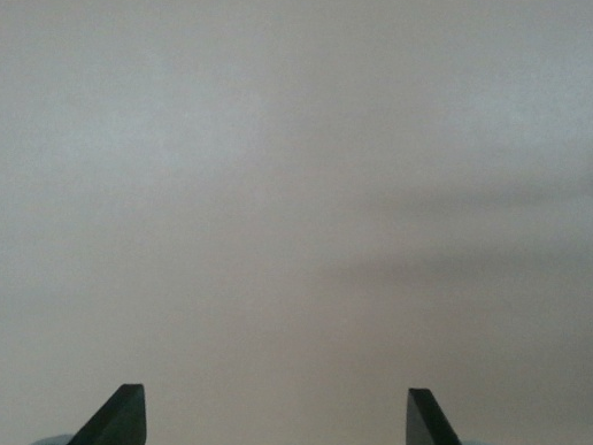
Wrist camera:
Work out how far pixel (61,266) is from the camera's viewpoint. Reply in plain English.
From the lens, pixel (61,266) is about 61.6 centimeters away.
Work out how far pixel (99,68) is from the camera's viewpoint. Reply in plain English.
From the lens, pixel (99,68) is about 58.3 centimeters away.
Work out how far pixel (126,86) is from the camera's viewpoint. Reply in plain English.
From the lens, pixel (126,86) is about 58.5 centimeters away.
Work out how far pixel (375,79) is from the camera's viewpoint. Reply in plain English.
From the lens, pixel (375,79) is about 57.9 centimeters away.
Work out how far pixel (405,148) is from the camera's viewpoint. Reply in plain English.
From the lens, pixel (405,148) is about 58.9 centimeters away.
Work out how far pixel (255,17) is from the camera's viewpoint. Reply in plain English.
From the lens, pixel (255,17) is about 57.2 centimeters away.
